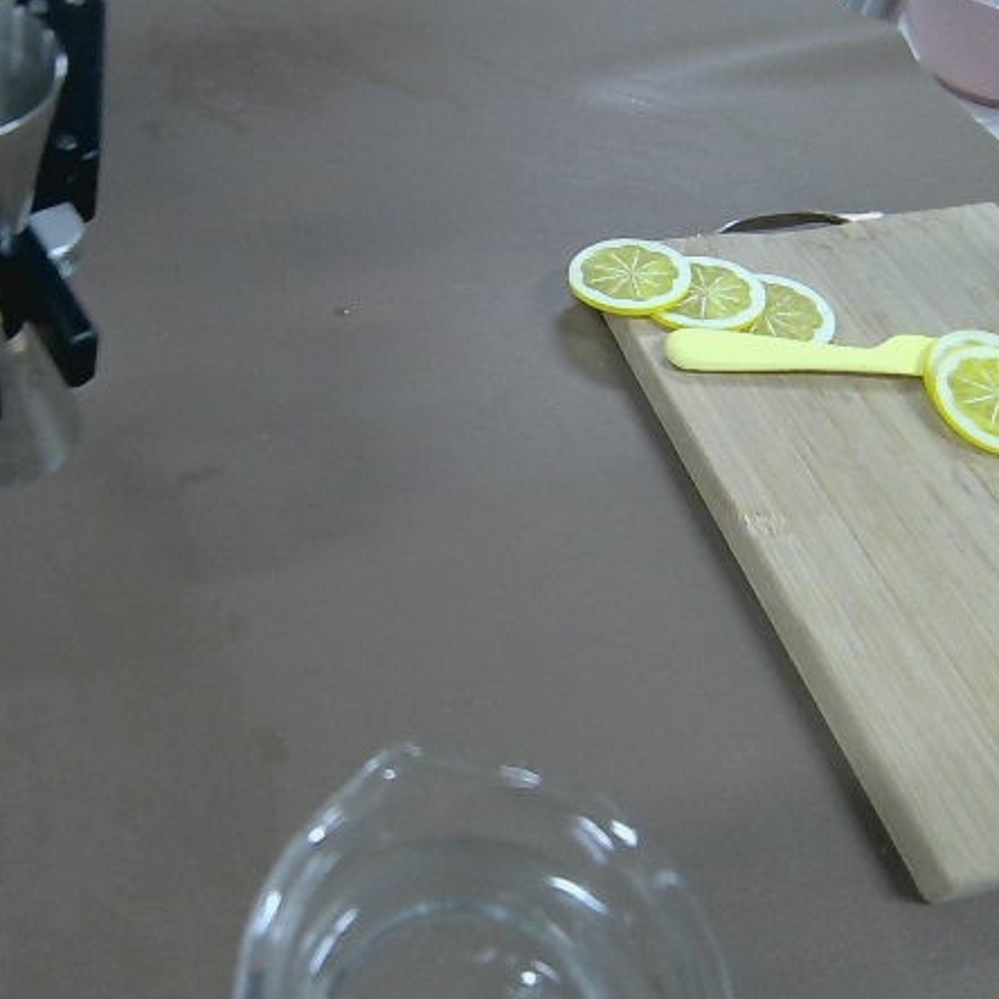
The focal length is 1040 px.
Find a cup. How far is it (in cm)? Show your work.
Pixel: (448, 876)
Edge pixels: (273, 870), (673, 870)
Size in the image = 673 − 273 = 400 px
Physical size ≈ 12.9 cm
Distance from the camera = focal length × physical size / size in the image = 1040 × 12.9 / 400 = 33.5 cm
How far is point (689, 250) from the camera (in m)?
0.533
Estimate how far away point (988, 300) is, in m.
0.512
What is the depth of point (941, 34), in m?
0.847
